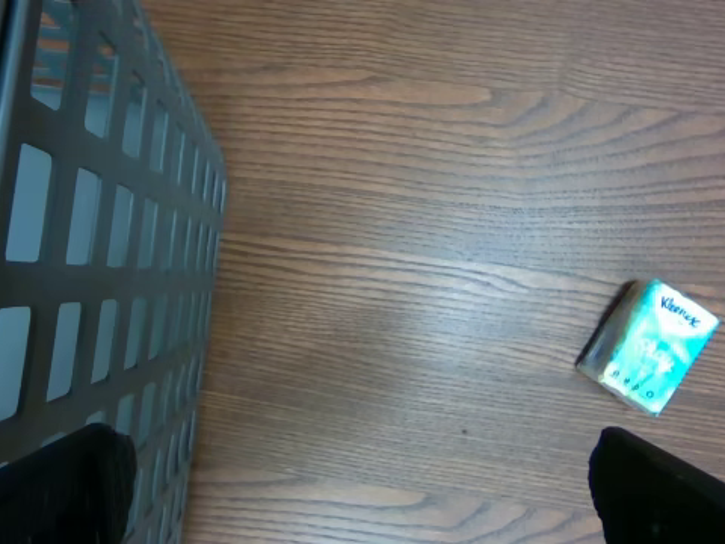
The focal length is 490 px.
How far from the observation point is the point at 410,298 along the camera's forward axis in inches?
13.38

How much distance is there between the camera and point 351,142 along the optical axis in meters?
0.34

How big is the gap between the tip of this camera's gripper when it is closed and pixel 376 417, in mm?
252

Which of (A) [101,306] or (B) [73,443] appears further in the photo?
(A) [101,306]

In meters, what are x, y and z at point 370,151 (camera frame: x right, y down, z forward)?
(0.006, -0.084, 0.343)

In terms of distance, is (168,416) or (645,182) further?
(645,182)

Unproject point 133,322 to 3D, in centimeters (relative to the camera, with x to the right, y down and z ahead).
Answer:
(-8.1, 1.8, 17.1)

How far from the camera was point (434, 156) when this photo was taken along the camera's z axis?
342mm

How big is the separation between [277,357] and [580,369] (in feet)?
0.68

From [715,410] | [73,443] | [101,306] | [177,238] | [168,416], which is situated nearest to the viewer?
[73,443]

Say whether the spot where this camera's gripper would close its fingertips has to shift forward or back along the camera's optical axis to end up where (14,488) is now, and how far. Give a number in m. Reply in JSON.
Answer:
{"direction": "back", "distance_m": 0.028}

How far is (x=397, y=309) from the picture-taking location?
0.34 metres

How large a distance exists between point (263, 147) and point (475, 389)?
0.22 m

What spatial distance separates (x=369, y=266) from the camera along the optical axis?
341mm

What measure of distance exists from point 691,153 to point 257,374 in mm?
338

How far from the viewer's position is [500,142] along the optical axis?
34.2cm

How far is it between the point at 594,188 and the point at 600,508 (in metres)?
0.29

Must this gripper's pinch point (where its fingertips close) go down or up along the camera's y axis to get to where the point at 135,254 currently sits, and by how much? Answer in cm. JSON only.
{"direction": "up", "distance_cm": 4.0}

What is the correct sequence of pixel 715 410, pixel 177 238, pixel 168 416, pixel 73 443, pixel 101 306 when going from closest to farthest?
pixel 73 443 < pixel 101 306 < pixel 177 238 < pixel 168 416 < pixel 715 410

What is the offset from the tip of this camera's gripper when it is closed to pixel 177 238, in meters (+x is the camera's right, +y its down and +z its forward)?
(-0.081, -0.049, 0.124)

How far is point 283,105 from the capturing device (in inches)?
13.60

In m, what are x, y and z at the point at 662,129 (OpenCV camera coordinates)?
(0.208, -0.099, 0.340)

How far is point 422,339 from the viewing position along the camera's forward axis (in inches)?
13.35

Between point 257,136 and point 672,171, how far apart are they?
11.43 inches

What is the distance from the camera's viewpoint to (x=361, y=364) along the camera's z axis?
339 mm

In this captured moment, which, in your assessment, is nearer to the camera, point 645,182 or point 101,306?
point 101,306

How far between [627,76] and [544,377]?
0.713 ft
